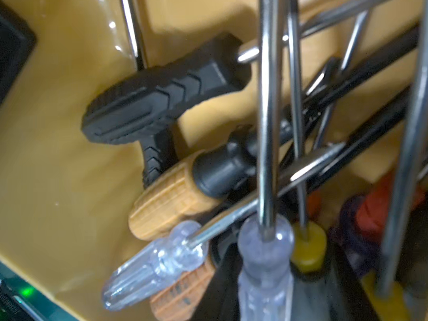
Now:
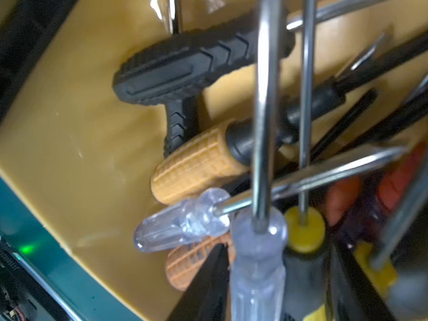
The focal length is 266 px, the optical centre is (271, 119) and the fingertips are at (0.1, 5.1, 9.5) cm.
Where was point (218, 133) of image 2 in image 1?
[185, 168]
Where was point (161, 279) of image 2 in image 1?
[148, 316]
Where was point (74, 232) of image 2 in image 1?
[56, 278]
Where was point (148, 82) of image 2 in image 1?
[112, 123]
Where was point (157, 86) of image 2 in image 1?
[121, 127]
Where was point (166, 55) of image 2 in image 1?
[126, 95]
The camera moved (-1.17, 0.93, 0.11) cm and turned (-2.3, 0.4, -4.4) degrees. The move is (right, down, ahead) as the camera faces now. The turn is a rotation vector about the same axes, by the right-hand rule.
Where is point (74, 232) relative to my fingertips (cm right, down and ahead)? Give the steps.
Match in image 1: (56, 278)
Lens distortion: small
Corrected for the turn = (56, 278) rotated by (2.3, -0.4, 4.4) degrees = (47, 248)
Disparity in x = 47 - 74 = -27 px
Pixels from centre = 47 - 271 = -224 px
Depth = (focal length · move right - pixels from centre · move ahead) / disparity = (266 · (-1.17) - (-224) · 0.11) / (-27) = (-311.22 - (-24.64)) / (-27) = -286.58 / (-27) = 10.6 cm
Right of the camera ≈ -7.9 cm
Down from the camera ≈ 4.2 cm
Offset = (right, down, depth) - fingertips = (-7.9, 4.2, 10.6) - (0.1, 5.1, 9.5) = (-8.0, -0.9, 1.1) cm
Is that point where the fingertips would close? no
